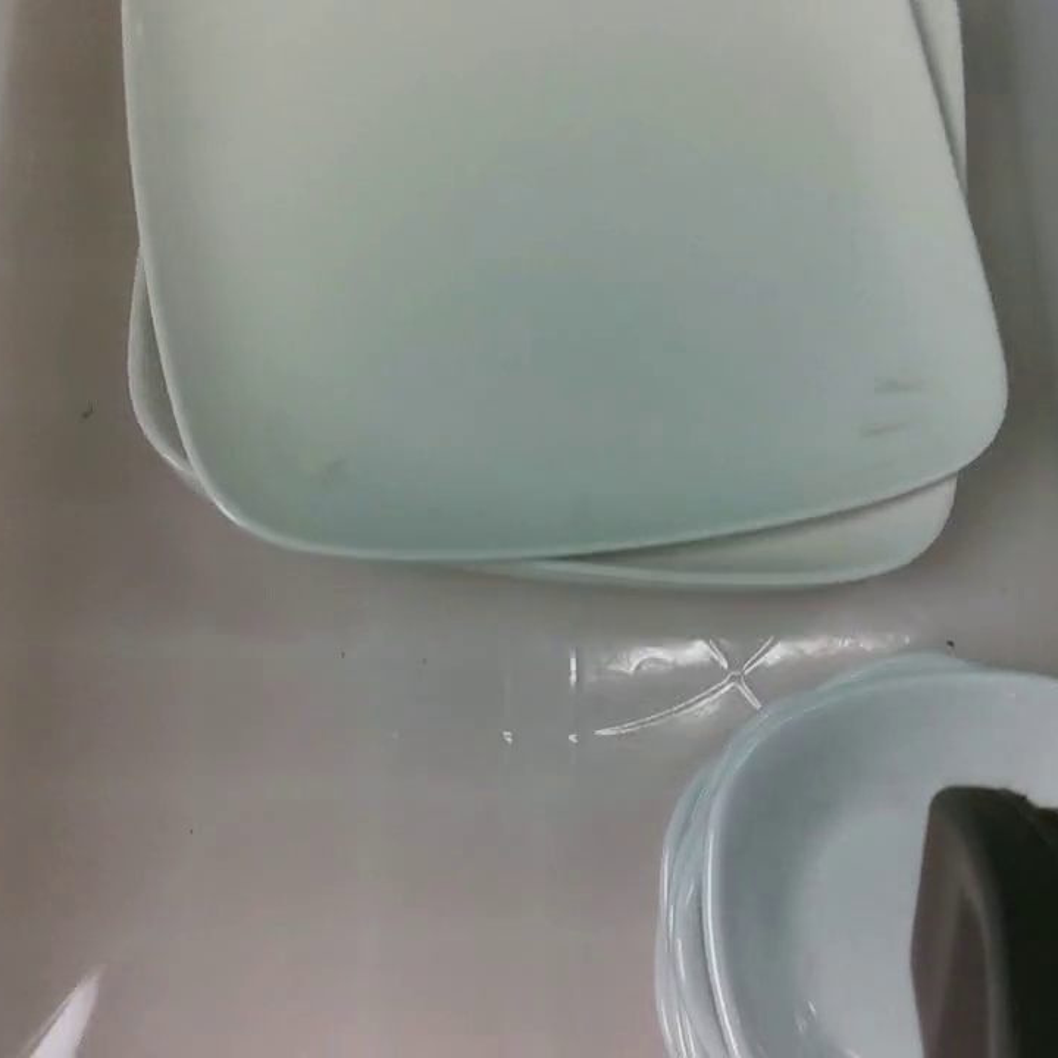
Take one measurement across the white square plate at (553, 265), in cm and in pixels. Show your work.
Actual span ≈ 24.9 cm
Opposite edges: (134, 293), (989, 293)
Apparent span = 989 − 134 = 855 px
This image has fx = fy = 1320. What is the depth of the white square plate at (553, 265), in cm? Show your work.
Distance = focal length × actual span ÷ apparent span = 1320 × 24.9 ÷ 855 = 38.4 cm
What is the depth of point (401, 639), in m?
0.379
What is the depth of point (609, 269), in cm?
40.3
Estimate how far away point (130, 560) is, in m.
0.377
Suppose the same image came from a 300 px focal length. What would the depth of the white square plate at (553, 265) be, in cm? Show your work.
Distance = focal length × actual span ÷ apparent span = 300 × 24.9 ÷ 855 = 8.7 cm
